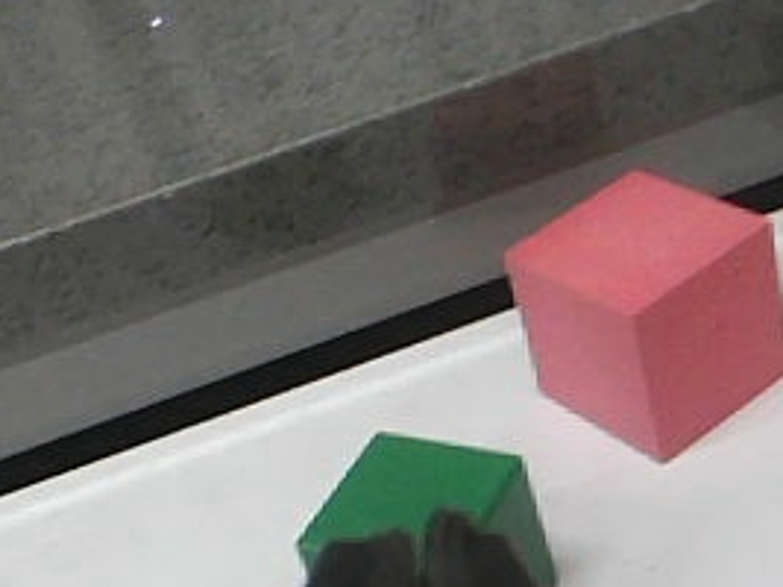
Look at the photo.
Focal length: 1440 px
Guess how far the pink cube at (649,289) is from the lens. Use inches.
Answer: about 16.8 inches
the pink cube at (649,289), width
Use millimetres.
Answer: about 93 millimetres
